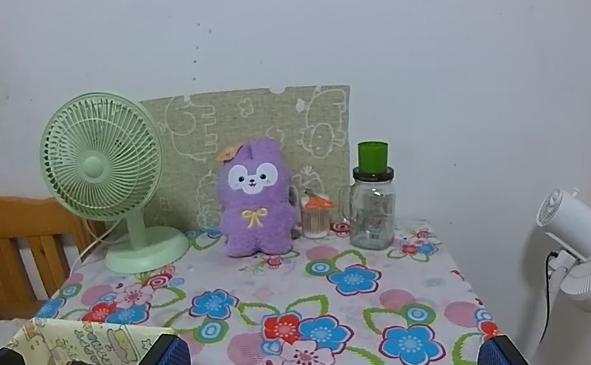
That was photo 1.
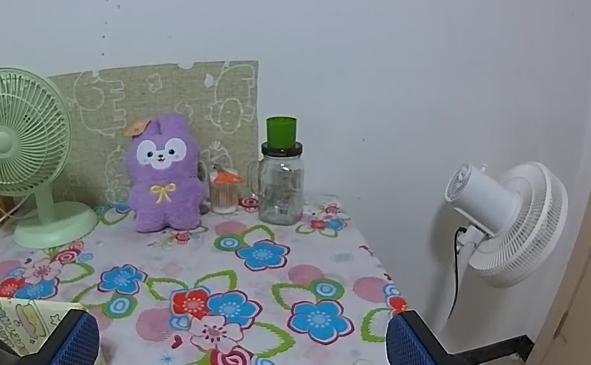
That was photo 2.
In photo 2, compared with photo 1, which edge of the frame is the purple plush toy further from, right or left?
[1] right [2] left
1

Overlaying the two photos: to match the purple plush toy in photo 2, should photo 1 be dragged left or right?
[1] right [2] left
2

